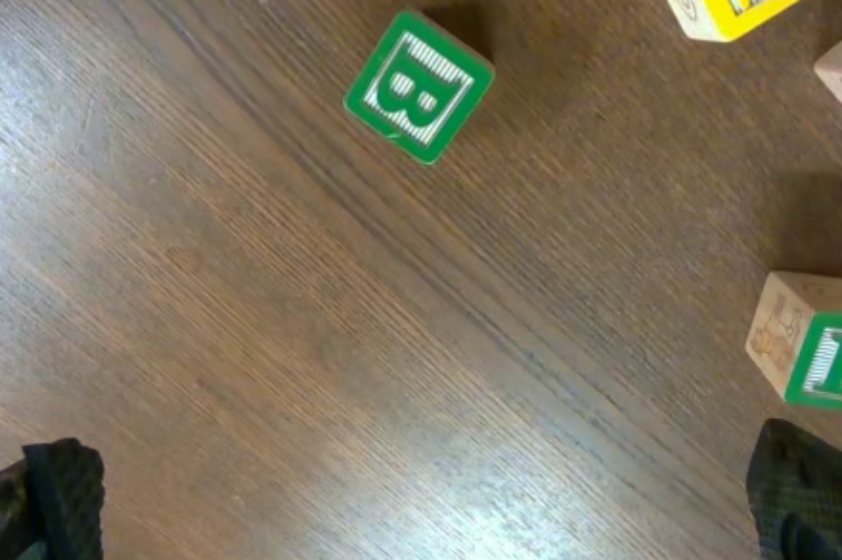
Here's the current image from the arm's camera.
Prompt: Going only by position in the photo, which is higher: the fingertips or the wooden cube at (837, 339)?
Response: The wooden cube at (837, 339).

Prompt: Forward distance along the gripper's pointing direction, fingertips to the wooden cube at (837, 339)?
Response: 3 inches.

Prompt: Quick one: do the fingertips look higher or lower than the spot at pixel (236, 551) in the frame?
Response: Higher.

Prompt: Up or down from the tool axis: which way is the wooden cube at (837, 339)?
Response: Down.

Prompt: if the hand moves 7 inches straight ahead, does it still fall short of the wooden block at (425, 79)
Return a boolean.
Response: False

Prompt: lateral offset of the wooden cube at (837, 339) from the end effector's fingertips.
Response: 5 inches right.

